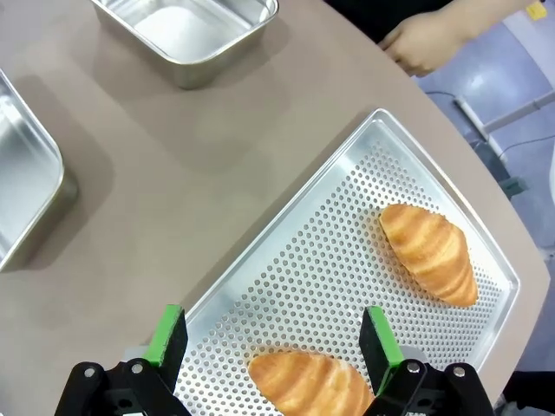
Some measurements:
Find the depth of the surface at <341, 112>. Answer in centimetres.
30.3 centimetres
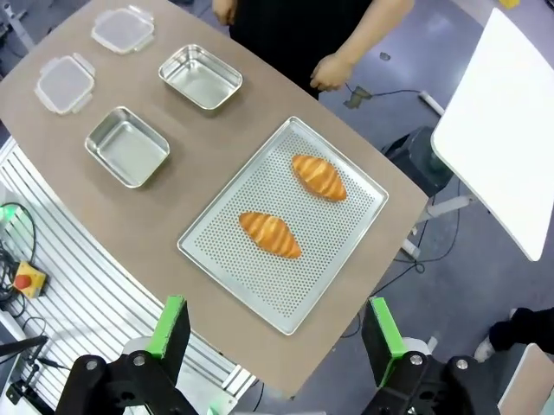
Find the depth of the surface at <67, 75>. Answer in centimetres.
66.3 centimetres
